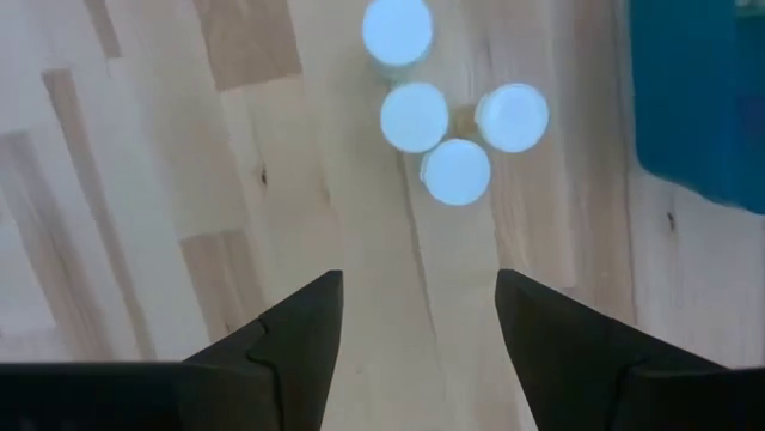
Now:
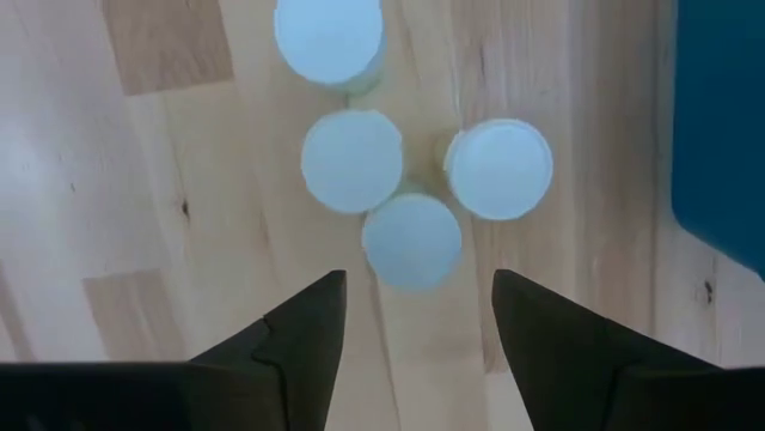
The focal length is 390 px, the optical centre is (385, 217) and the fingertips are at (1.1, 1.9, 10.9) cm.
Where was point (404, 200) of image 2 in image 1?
[451, 141]
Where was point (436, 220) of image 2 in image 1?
[473, 157]
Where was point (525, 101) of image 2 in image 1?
[522, 78]
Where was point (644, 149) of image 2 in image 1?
[613, 111]
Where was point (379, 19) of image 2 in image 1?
[427, 17]
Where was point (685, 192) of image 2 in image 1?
[646, 142]
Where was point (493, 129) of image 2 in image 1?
[508, 90]
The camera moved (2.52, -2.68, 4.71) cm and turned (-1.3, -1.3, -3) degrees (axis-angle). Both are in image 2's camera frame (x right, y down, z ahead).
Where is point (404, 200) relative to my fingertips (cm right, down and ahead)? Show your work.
Same point in image 1: (451, 141)
Lens distortion: small
With the camera's turn undone = (451, 141) rotated by (1.3, 1.3, 3) degrees = (465, 135)
Disparity in y = 135 - 200 = -65 px
Pixels from centre = 135 - 217 = -82 px
Depth = (focal length * move down - pixels from centre * move ahead) / disparity = (390 * (-2.68) - (-82) * 4.71) / (-65) = (-1045.2 - (-386.22)) / (-65) = -658.98 / (-65) = 10.1 cm
Right of the camera = (x - centre x) * depth / focal length = (404 - 385) * 10.1 / 390 = 0.5 cm
Down from the camera = (y - centre y) * depth / focal length = (200 - 217) * 10.1 / 390 = -0.4 cm
Offset = (right, down, depth) - fingertips = (0.5, -0.4, 10.1) - (1.1, 1.9, 10.9) = (-0.6, -2.3, -0.8) cm
Is that point where the fingertips would close? no
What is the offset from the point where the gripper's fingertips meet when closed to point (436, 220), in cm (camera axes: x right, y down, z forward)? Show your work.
Same point in image 1: (473, 157)
Lens distortion: small
With the camera's turn undone = (473, 157) rotated by (1.3, 1.3, 3) degrees = (486, 153)
Disparity in y = 153 - 220 = -67 px
Pixels from centre = 153 - 217 = -64 px
Depth = (focal length * move down - pixels from centre * move ahead) / disparity = (390 * (-2.68) - (-64) * 4.71) / (-67) = (-1045.2 - (-301.44)) / (-67) = -743.76 / (-67) = 11.1 cm
Right of the camera = (x - centre x) * depth / focal length = (436 - 385) * 11.1 / 390 = 1.5 cm
Down from the camera = (y - centre y) * depth / focal length = (220 - 217) * 11.1 / 390 = 0.1 cm
Offset = (right, down, depth) - fingertips = (1.5, 0.1, 11.1) - (1.1, 1.9, 10.9) = (0.4, -1.8, 0.2) cm
Is that point where the fingertips would close? maybe
